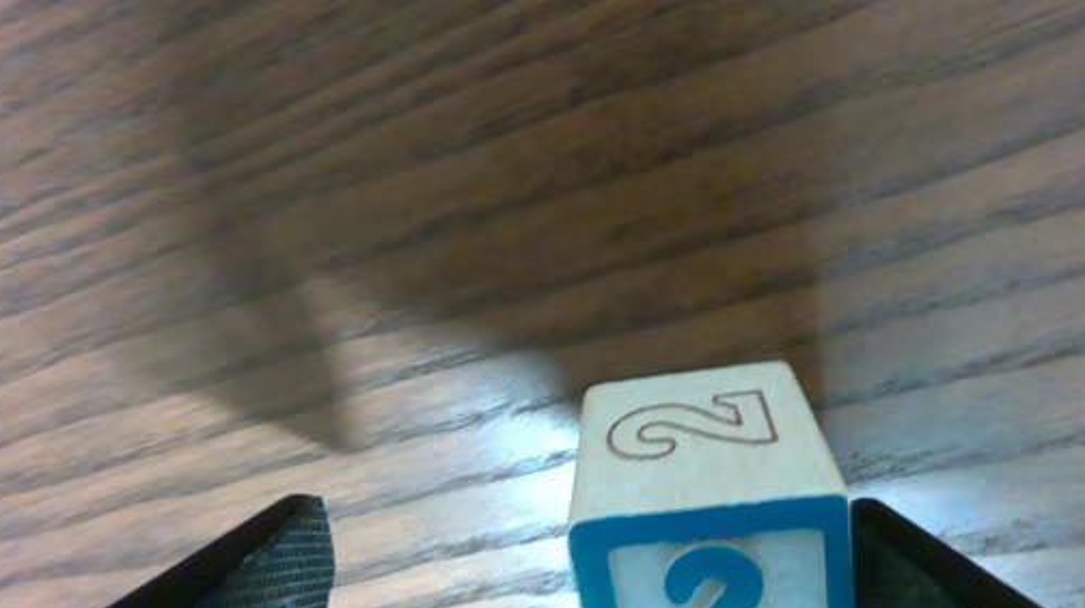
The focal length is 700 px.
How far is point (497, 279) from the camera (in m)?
0.098
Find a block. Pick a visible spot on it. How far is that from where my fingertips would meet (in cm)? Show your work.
Where the fingertips would meet: pixel (570, 533), depth ≈ 9.5 cm
Block: pixel (708, 535), depth ≈ 7.3 cm
Forward = object depth − fingertip depth = 7.3 − 9.5 = -2.2 cm
Right of the fingertips ≈ 1.5 cm
Down from the fingertips ≈ -0.7 cm
Distance = √(forward² + right² + down²) = √((-2.2)² + 1.5² + (-0.7)²) = 2.8 cm
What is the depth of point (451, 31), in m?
0.088
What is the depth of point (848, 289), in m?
0.095
